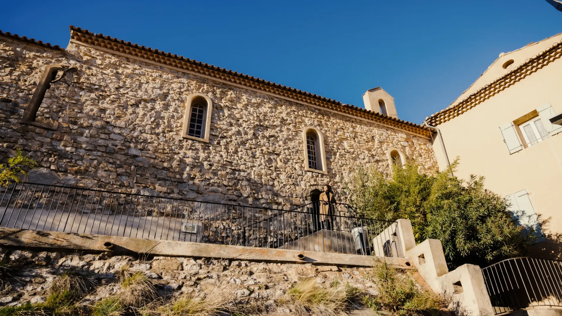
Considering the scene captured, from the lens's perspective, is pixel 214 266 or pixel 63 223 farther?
pixel 63 223

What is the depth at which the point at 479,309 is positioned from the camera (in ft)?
23.6

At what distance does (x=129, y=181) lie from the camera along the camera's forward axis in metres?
10.6

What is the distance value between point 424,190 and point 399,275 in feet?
14.2

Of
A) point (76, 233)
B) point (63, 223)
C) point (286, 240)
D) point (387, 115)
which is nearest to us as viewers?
point (76, 233)

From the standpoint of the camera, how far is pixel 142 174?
35.8 ft

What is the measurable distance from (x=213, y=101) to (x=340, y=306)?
27.5ft

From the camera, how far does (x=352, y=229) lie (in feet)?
36.8

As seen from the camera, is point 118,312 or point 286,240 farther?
point 286,240

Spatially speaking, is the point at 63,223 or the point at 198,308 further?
the point at 63,223

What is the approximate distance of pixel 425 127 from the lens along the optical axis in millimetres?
17094

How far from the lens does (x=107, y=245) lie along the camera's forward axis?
7094mm

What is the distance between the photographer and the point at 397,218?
461 inches

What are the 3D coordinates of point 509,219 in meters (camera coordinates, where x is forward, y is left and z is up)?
(11.12, -6.42, -1.72)

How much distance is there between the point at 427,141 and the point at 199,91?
1012 cm

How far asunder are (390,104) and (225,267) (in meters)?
14.7

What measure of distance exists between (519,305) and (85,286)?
35.1ft

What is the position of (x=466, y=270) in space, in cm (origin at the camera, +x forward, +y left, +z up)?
(762, -357, -216)

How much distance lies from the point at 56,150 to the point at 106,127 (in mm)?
1468

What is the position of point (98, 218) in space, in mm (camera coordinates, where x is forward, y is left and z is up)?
(9672, 4463, -1471)

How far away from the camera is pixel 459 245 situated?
1002 cm

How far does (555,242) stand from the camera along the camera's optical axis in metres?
11.2

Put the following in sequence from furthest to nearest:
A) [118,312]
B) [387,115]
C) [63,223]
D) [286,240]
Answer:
[387,115]
[286,240]
[63,223]
[118,312]
